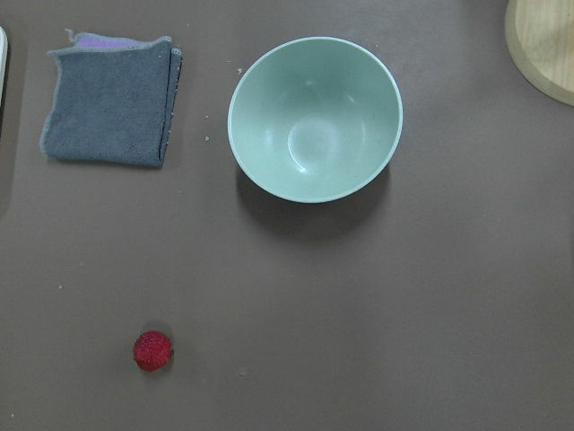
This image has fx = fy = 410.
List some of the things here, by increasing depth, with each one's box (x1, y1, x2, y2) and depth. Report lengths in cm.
red strawberry: [133, 330, 173, 372], 33.5 cm
round wooden board: [505, 0, 574, 106], 34.8 cm
mint green bowl: [228, 37, 403, 203], 36.9 cm
gray cloth: [39, 33, 182, 167], 40.2 cm

